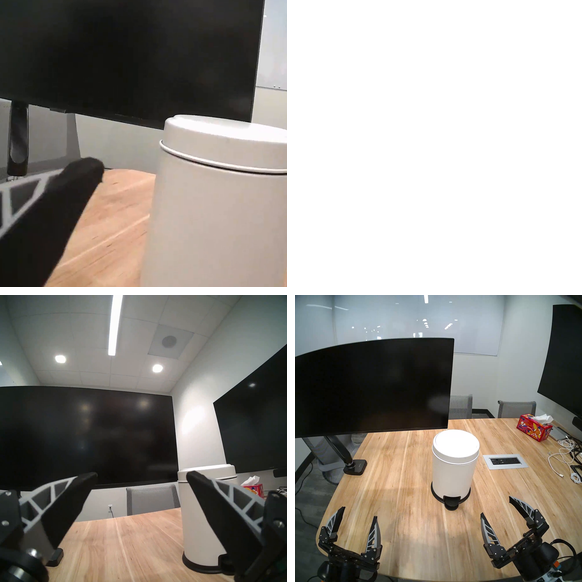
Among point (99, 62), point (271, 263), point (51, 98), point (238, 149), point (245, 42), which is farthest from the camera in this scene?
point (51, 98)

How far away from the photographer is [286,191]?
0.957 feet

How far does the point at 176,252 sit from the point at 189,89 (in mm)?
286

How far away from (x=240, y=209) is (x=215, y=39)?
301 millimetres

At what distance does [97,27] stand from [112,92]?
13.2cm

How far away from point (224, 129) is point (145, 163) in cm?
300.5

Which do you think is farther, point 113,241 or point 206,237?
point 113,241

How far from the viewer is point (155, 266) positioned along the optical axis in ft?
1.116

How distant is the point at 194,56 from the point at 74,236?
1.337 feet

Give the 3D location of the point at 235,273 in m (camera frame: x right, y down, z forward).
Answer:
(0.085, 0.127, 0.295)

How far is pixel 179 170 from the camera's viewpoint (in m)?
0.311

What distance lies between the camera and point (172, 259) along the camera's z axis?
31.8 cm

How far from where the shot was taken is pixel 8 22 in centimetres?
71.3

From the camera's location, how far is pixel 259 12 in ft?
1.419

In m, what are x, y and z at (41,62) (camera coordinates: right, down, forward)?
(-0.229, -0.172, 0.677)

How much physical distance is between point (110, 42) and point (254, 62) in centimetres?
28.2

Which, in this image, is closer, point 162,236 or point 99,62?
point 162,236

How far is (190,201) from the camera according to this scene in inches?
11.88

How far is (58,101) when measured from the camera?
0.669 metres

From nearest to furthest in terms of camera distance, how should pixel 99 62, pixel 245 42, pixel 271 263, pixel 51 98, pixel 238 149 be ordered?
pixel 238 149 < pixel 271 263 < pixel 245 42 < pixel 99 62 < pixel 51 98

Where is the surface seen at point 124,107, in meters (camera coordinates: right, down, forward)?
(-0.039, -0.067, 0.587)

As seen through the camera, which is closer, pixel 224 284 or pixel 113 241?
pixel 224 284

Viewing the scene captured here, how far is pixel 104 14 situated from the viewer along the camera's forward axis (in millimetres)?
575
